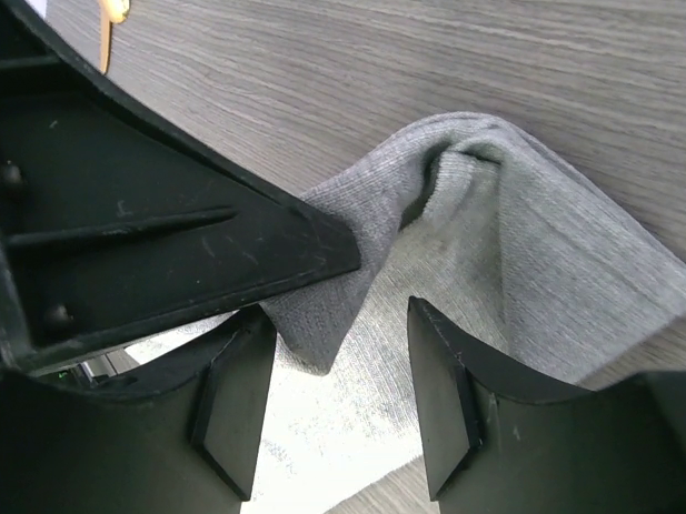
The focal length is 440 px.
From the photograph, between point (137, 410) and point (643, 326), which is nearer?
point (137, 410)

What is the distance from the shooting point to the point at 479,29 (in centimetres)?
15.8

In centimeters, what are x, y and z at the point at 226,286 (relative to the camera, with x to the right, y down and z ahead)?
(-2.8, 0.7, 10.4)

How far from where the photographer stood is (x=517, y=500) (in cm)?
6.2

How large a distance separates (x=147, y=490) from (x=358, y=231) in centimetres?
8.1

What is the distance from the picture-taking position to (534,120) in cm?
14.7

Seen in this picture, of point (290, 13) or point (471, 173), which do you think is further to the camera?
point (290, 13)

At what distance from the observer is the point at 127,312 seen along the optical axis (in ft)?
0.30

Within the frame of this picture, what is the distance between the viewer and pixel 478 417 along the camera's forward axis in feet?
0.23

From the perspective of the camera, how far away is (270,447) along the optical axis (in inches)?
9.37

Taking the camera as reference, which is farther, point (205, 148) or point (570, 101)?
point (570, 101)

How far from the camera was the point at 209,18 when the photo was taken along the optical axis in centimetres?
27.1

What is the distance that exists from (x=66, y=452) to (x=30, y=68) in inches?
3.26

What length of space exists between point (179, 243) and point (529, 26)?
0.442 ft

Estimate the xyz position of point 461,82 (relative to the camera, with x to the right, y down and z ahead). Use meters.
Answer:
(0.045, -0.066, 0.163)

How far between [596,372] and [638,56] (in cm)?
9.7

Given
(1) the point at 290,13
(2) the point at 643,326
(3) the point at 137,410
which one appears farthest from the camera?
(1) the point at 290,13

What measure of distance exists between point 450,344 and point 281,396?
0.15 m

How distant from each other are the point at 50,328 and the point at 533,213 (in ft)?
0.43

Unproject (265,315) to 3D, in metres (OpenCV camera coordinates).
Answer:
(-0.023, 0.017, 0.129)

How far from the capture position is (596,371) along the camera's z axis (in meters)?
0.14

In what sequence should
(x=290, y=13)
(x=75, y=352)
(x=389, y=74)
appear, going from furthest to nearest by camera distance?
(x=290, y=13) > (x=389, y=74) > (x=75, y=352)

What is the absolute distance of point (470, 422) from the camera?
0.07 m
